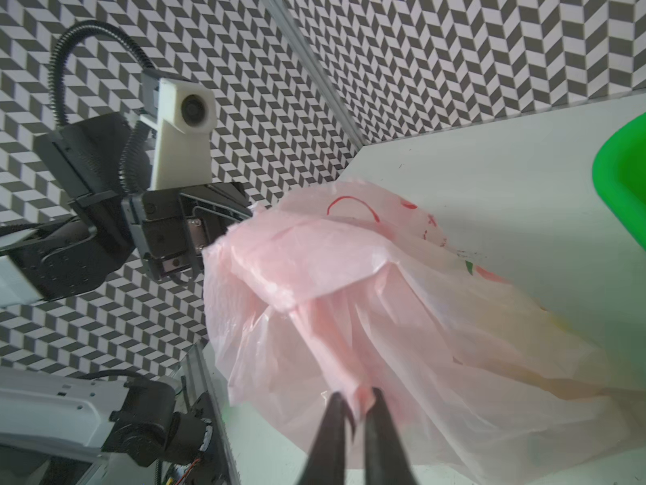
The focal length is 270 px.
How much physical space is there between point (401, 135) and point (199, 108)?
61.5 cm

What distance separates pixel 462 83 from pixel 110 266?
2.045 ft

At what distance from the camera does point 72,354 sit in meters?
0.626

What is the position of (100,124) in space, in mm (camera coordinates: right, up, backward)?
(-192, 95, -258)

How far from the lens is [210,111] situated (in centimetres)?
23.3

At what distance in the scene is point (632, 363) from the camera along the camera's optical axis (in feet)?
0.616

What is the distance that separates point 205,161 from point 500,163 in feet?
1.407

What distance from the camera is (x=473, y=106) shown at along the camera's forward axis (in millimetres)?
536

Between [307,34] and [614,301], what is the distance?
784 mm

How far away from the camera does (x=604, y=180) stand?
0.639 feet

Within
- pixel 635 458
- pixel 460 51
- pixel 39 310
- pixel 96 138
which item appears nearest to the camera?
pixel 635 458

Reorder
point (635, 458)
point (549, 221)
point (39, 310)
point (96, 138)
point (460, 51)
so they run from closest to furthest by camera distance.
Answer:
point (635, 458) < point (96, 138) < point (549, 221) < point (460, 51) < point (39, 310)

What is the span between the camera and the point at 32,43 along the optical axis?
1.767 ft

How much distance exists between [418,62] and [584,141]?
13.45 inches

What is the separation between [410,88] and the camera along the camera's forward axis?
23.98 inches

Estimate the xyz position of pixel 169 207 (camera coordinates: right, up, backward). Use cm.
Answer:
(-11.9, 2.4, -22.4)

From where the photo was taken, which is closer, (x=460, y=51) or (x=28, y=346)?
(x=460, y=51)

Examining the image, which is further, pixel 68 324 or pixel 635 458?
pixel 68 324

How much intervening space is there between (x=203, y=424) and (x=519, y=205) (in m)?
0.587

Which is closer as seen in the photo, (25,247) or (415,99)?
(25,247)

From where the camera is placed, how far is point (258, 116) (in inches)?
29.60

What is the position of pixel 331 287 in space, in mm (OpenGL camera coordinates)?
(4, -17, -106)

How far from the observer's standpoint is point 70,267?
0.273 metres
